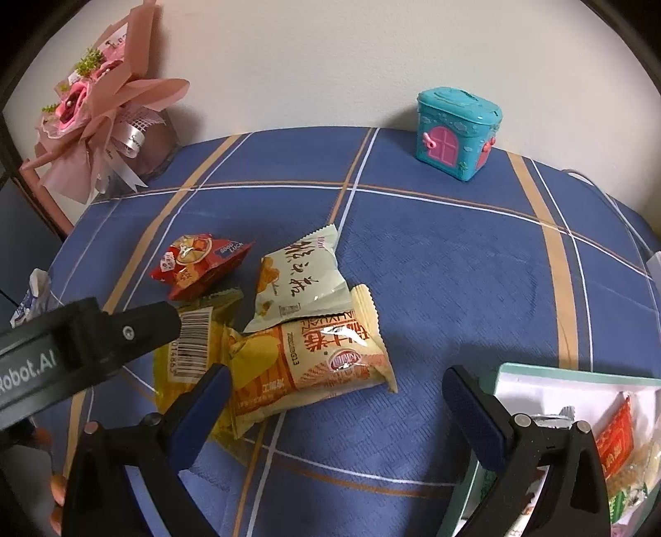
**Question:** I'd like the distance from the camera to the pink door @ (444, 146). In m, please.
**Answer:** 0.212 m

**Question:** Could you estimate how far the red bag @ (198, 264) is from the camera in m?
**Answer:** 0.162 m

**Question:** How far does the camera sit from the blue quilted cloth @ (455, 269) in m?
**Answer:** 0.175 m

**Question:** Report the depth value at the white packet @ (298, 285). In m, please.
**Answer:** 0.153 m

